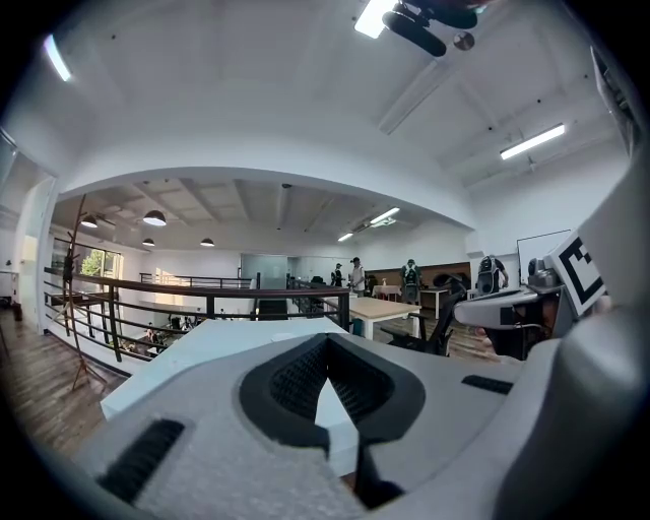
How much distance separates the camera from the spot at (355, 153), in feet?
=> About 5.8 ft.
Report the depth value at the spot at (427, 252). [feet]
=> The camera is 14.2 ft from the spot at (427, 252).
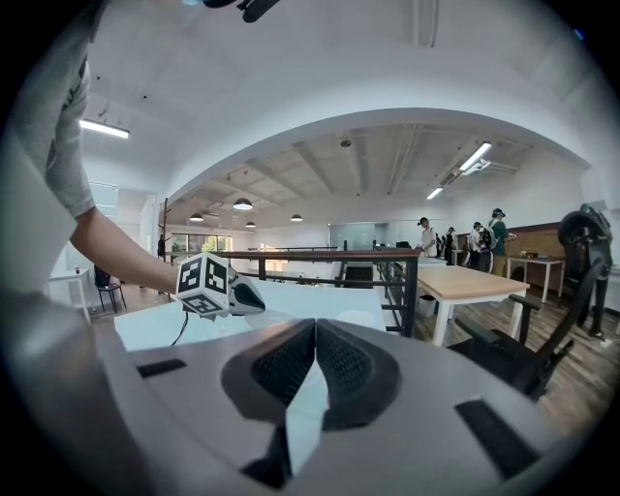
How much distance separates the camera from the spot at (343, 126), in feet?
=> About 3.6 ft.
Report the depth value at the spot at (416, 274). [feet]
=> The camera is 2.9 ft from the spot at (416, 274).
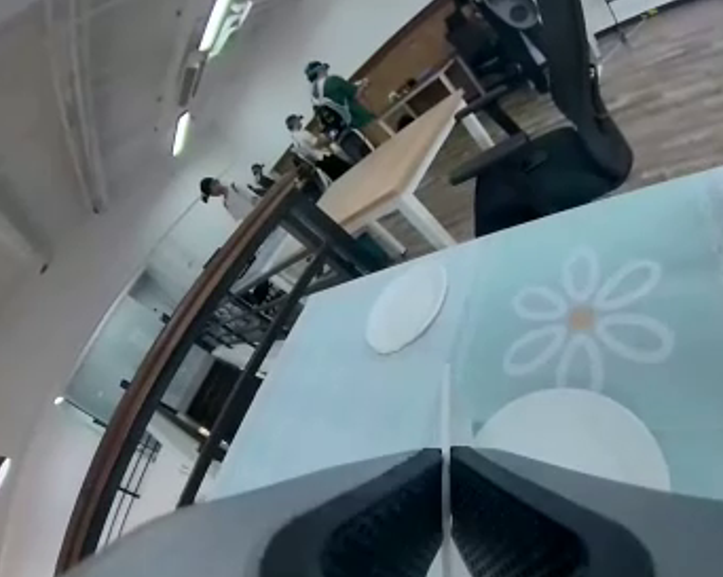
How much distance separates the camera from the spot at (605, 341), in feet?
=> About 0.6 ft.
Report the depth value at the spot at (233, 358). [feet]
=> The camera is 17.0 ft from the spot at (233, 358).
